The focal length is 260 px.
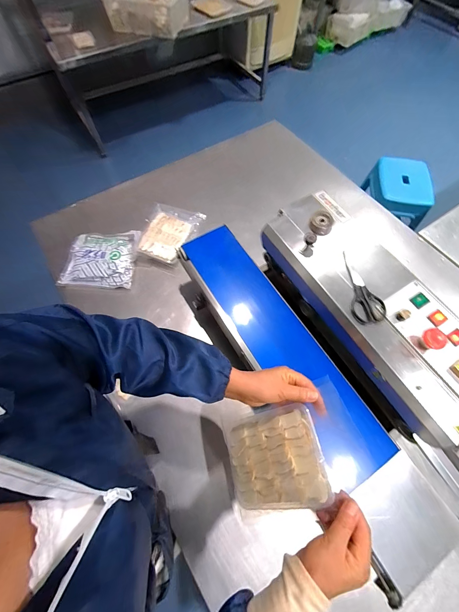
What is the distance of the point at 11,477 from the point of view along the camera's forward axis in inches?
7.43

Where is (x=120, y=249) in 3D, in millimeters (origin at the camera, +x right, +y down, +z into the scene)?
(-331, -172, 791)

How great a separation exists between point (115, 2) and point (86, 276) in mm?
1843

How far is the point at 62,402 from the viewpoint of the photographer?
26.5 cm

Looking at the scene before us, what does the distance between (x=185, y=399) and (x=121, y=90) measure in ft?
8.286

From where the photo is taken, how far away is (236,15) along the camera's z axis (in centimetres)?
173.1

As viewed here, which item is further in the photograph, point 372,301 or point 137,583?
point 372,301

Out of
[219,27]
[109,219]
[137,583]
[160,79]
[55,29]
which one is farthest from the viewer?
[160,79]

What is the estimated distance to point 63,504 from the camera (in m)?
0.226

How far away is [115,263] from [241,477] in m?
0.640

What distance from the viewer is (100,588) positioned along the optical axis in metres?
0.209

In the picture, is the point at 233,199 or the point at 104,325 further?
the point at 233,199

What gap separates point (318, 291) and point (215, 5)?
2.124m

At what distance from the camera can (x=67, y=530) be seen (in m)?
0.223

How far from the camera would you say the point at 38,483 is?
0.655 ft

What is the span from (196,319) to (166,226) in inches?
12.59

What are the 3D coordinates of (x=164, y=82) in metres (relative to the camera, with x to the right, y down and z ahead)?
(-0.525, -1.804, 2.099)

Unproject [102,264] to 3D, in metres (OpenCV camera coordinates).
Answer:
(-0.373, -0.122, 0.764)

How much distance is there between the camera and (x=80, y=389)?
0.293 metres

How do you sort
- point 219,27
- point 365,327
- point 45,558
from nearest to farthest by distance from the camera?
point 45,558
point 365,327
point 219,27

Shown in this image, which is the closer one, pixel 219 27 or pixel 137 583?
pixel 137 583

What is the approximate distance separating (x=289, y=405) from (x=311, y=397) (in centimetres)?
4.6

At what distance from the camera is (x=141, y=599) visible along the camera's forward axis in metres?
0.250
